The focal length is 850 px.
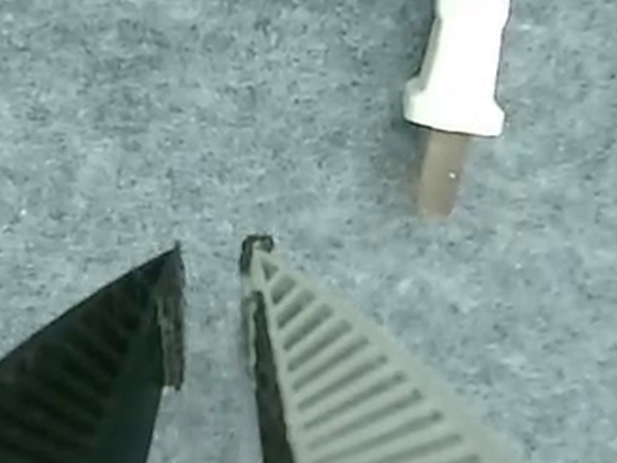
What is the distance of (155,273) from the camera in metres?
0.130

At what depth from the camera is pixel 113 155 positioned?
0.151 m

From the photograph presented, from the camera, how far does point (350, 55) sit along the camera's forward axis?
0.145m

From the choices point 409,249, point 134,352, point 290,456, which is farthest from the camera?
point 409,249

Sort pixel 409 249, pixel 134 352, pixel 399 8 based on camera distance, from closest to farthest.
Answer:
pixel 134 352 → pixel 399 8 → pixel 409 249

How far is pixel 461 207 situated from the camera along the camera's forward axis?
0.160 m

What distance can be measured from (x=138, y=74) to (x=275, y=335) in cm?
6.1

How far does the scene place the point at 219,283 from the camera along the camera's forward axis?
164 millimetres

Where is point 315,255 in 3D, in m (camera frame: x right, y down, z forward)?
(0.001, 0.004, 0.162)

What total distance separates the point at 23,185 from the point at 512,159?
0.292 ft

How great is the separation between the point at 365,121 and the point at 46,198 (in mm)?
61

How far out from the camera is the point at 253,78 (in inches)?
5.73

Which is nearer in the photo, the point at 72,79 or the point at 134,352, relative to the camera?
the point at 134,352

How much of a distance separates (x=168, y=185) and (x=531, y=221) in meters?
0.067

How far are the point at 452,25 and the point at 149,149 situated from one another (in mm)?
57

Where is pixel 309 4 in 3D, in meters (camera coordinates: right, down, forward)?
(0.000, -0.038, 0.140)

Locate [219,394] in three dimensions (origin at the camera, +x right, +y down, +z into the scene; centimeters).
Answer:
(-1.8, 3.3, 17.7)

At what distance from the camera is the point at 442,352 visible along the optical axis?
0.174 meters

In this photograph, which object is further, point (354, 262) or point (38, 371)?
point (354, 262)

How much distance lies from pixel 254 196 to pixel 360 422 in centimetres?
7.3

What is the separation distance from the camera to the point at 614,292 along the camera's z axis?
169mm

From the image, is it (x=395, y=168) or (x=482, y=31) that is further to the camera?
(x=395, y=168)

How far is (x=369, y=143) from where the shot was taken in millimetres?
152
